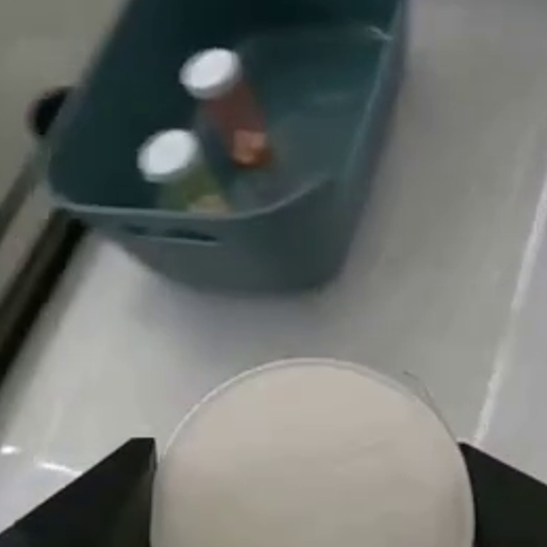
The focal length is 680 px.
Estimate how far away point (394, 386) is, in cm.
10.0
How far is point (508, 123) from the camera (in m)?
0.333
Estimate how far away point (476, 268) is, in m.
0.305
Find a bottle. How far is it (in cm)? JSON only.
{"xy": [217, 85], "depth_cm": 32.4}
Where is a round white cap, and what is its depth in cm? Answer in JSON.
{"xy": [314, 520], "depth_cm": 9.4}
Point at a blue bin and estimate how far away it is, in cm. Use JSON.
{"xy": [310, 19], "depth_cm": 39.7}
